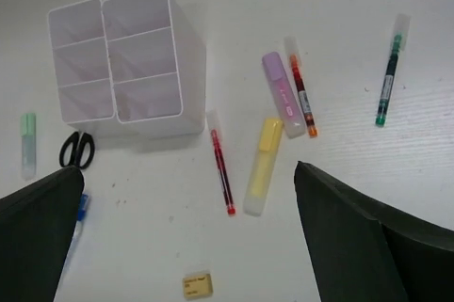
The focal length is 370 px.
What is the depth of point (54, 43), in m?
0.526
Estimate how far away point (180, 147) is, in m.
0.516
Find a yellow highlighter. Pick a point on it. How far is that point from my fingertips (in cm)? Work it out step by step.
Where the fingertips would meet: at (187, 173), depth ≈ 14.9 cm
Yellow highlighter: at (265, 160), depth ≈ 44.8 cm
Forward = object depth − fingertip depth = 44.8 − 14.9 = 29.9 cm
Right of the fingertips ≈ 8.3 cm
Down from the fingertips ≈ 2.4 cm
Distance = √(forward² + right² + down²) = √(29.9² + 8.3² + 2.4²) = 31.1 cm
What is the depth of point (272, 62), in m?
0.484
